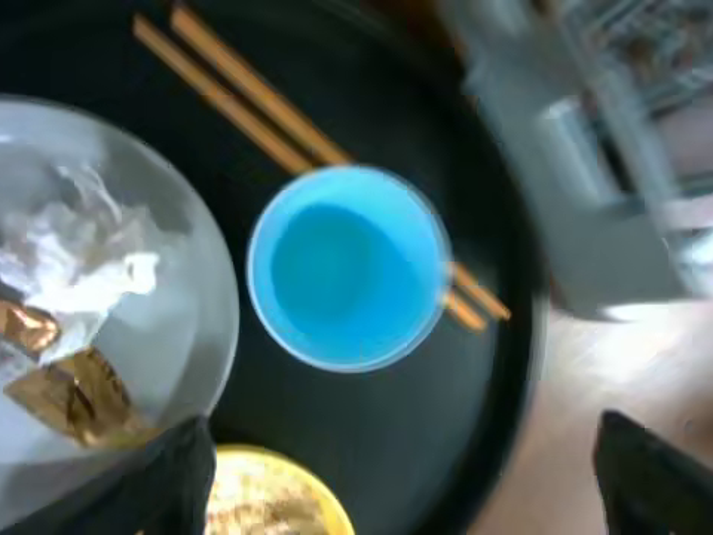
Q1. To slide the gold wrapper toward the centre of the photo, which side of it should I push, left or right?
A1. left

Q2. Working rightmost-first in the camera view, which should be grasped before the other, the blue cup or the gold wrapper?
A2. the blue cup

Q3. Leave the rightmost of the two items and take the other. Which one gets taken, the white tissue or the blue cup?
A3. the white tissue

